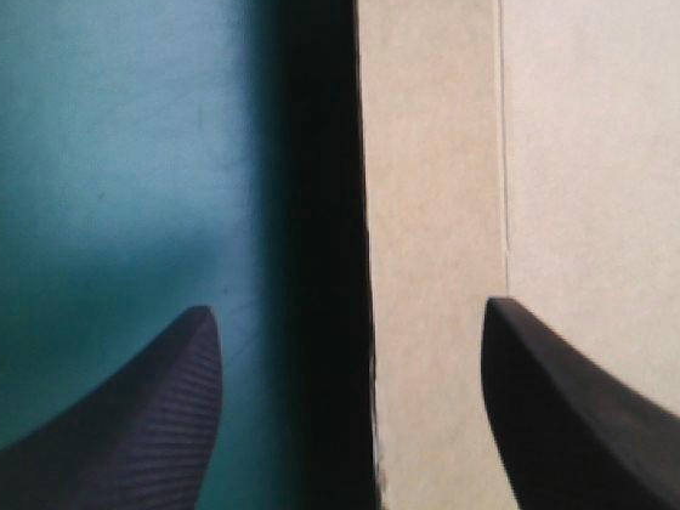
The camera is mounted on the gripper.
Hey, is the teal-green cover located at column 84, row 109 within 57mm of your fingertips right now? Answer yes or no.
No
